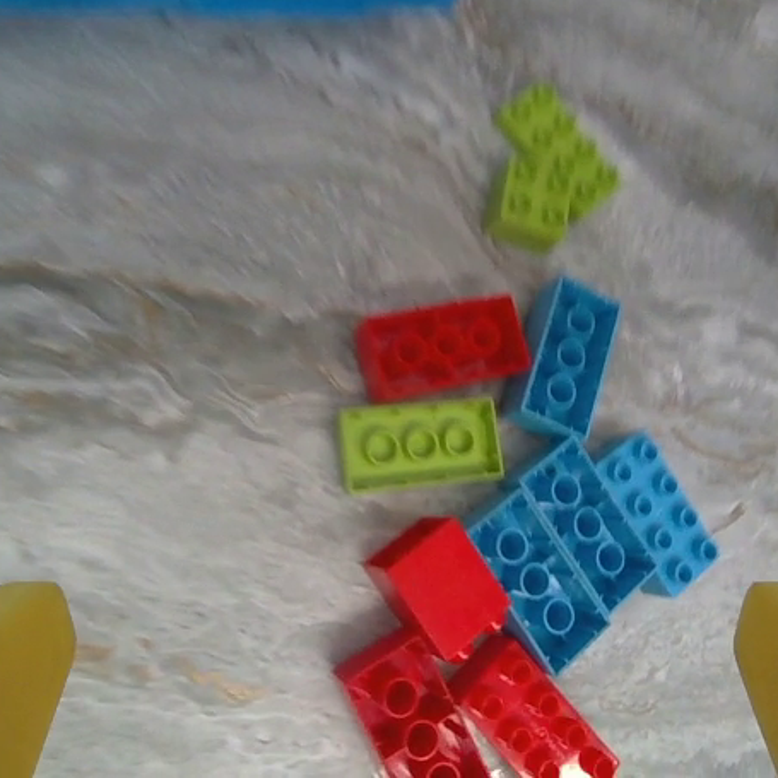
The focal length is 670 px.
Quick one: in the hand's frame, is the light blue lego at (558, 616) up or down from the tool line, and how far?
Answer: Down 5 inches
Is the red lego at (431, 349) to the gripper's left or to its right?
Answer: Right
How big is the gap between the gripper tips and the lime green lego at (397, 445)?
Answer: About 6 inches
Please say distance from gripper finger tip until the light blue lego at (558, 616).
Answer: About 7 inches
